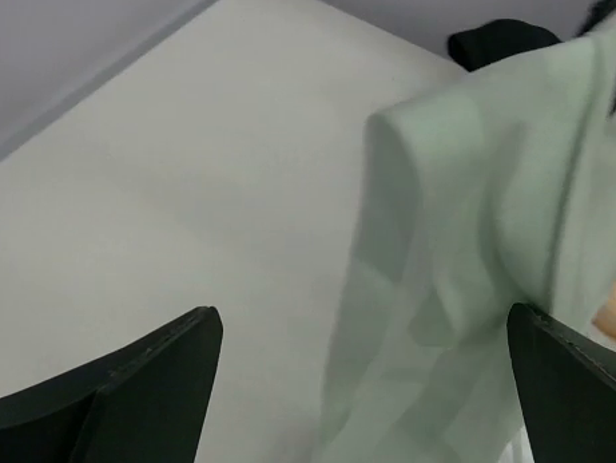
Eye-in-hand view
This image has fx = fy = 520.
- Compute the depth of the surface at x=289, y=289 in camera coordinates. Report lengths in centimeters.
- 53.8 cm.
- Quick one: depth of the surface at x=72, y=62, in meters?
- 0.672 m.
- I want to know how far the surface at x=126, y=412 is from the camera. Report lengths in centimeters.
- 9.5 cm.
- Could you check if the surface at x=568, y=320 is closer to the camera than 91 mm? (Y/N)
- N.
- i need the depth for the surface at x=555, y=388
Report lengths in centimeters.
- 10.6 cm.
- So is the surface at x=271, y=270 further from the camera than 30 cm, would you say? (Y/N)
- Y.
